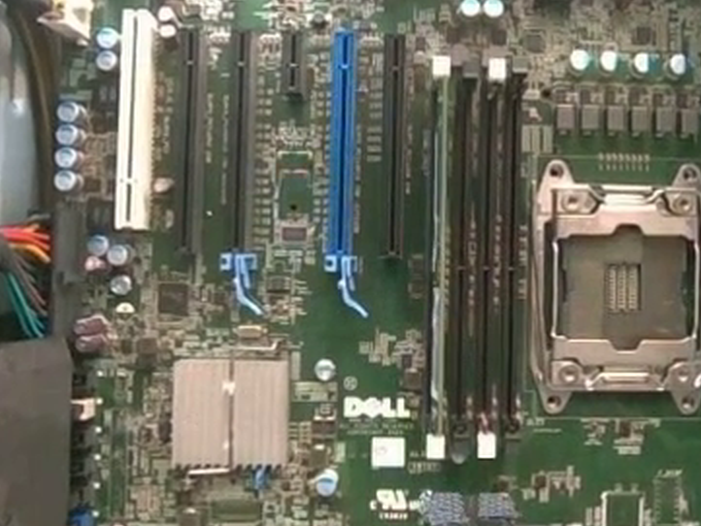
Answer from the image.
### The motherboard near x=391, y=400 is how far from the camera?
[A] 12.4in [B] 22.0in [C] 7.0in [D] 3.9in
[A]

### How far is the motherboard near x=391, y=400 away from the spot at x=239, y=422?
[A] 2.4in [B] 4.0in
[A]

### Tell me the distance from the viewpoint to the spot at x=657, y=408.
[A] 12.1in [B] 6.3in
[A]

### Tell me the distance between the camera and the spot at x=24, y=253.
[A] 11.4in [B] 24.1in [C] 16.6in
[A]

### camera to the spot at x=546, y=422 distance pls
[A] 12.2in [B] 18.0in [C] 39.1in [D] 26.5in
[A]

### Distance of the spot at x=239, y=422 from the lens?
[A] 8.3in [B] 12.2in
[B]

### What's the depth to the spot at x=68, y=295?
[A] 12.1in [B] 18.2in
[A]

### Along the viewing direction, how far away is the spot at x=373, y=22?
[A] 21.0in [B] 35.6in [C] 12.4in [D] 60.3in
[C]

